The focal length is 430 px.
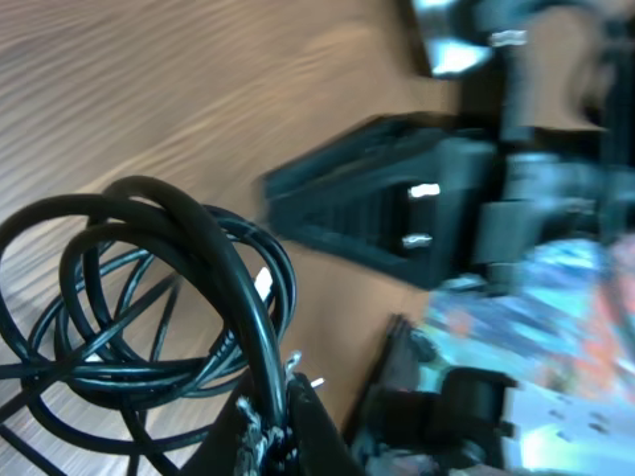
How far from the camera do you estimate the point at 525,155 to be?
173mm

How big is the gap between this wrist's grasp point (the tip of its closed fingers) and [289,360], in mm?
368

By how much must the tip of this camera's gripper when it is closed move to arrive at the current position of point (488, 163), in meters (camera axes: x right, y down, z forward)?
(0.076, -0.063, 0.080)

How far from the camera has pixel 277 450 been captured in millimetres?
71

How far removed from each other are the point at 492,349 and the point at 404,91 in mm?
732

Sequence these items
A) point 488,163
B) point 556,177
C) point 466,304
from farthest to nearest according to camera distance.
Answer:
1. point 466,304
2. point 556,177
3. point 488,163

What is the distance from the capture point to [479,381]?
428mm

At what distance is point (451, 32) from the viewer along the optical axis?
17.5cm

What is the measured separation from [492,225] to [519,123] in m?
0.043

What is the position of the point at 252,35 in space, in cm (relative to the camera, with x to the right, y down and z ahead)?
(-8.3, -25.6, 53.6)

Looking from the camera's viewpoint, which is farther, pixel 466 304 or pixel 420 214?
pixel 466 304

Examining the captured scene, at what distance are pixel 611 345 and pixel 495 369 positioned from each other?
11.10 inches

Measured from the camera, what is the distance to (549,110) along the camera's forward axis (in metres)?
0.766

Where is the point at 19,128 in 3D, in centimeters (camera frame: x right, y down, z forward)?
(-22.6, -8.3, 30.6)

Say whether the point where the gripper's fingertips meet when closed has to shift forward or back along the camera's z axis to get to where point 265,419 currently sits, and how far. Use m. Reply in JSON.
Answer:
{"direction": "back", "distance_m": 0.022}

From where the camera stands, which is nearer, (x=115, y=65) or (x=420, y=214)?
(x=420, y=214)

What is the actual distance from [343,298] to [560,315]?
28.36 inches

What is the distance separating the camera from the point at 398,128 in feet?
0.716

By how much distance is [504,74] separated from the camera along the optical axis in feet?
0.591

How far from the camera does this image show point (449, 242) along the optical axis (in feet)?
0.610

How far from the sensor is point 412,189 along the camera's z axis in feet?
0.586

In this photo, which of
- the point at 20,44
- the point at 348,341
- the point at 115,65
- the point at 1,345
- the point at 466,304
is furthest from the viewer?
the point at 466,304

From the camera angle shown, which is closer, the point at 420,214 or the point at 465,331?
the point at 420,214

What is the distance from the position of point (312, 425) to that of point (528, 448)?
0.382m

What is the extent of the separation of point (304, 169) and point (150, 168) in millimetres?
227

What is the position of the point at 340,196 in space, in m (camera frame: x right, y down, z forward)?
(0.009, -0.017, 0.180)

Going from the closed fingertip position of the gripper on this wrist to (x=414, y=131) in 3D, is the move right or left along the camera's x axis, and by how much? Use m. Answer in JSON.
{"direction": "right", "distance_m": 0.054}
